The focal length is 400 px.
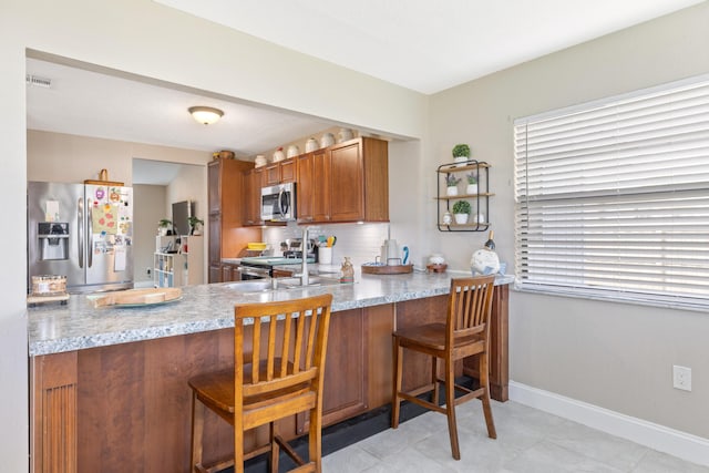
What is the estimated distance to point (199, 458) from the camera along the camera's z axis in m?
1.68

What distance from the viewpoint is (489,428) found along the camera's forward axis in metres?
2.41

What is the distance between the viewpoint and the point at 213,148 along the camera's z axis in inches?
220

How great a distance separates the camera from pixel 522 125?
2.94 m

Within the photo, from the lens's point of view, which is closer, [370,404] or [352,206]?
[370,404]

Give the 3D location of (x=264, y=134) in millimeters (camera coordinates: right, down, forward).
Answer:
(-1074, -1213, 4758)

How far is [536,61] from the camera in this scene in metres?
2.87

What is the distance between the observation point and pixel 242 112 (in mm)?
3875

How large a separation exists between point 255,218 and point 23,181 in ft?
12.2

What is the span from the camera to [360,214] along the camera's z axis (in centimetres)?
370

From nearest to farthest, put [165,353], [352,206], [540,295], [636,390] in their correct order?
[165,353] → [636,390] → [540,295] → [352,206]

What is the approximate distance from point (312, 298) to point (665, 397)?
2.21m

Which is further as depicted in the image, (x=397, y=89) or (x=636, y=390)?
(x=397, y=89)

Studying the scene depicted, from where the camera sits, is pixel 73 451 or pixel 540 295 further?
pixel 540 295

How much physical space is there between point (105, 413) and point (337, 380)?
1161mm

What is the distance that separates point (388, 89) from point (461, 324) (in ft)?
6.41

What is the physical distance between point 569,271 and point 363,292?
57.4 inches

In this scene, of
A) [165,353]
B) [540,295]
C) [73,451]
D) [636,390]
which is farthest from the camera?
[540,295]

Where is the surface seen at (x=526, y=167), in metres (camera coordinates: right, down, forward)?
(1.26, -0.50, 2.91)

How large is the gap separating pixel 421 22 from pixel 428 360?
2.22 metres

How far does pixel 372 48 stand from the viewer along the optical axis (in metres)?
2.68

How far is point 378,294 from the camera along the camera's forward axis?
227 centimetres

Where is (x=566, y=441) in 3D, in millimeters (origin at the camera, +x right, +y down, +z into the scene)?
(1265, 1222, 2385)
